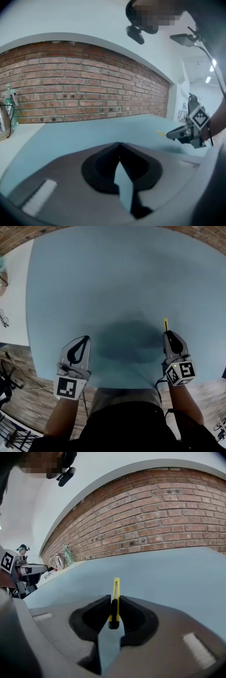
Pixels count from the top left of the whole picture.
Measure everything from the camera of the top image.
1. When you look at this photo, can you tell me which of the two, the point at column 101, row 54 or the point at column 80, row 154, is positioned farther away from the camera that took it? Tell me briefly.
It's the point at column 101, row 54.
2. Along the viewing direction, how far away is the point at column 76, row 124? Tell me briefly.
47.2 cm or so.
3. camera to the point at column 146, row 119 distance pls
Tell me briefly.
65.6 cm.
